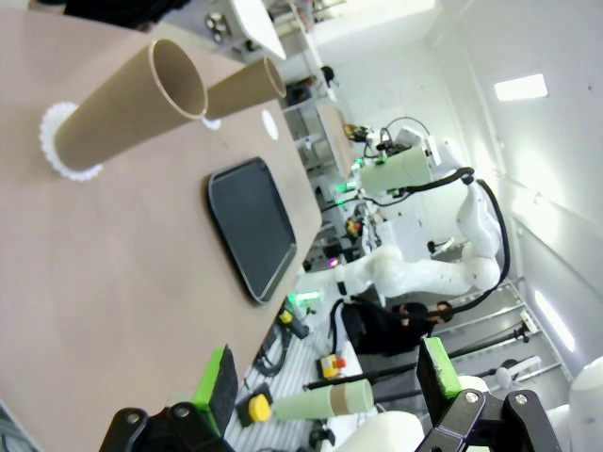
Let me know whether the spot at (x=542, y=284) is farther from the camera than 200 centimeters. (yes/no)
Yes.
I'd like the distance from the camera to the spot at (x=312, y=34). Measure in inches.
Around 136.0 inches.
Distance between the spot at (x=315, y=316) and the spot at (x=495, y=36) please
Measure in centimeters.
Around 317.1 centimeters.
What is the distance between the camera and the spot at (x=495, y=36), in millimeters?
Around 2576 millimeters.
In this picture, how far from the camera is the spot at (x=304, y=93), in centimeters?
Around 447.9 centimeters.
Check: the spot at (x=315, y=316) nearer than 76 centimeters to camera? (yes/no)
No.
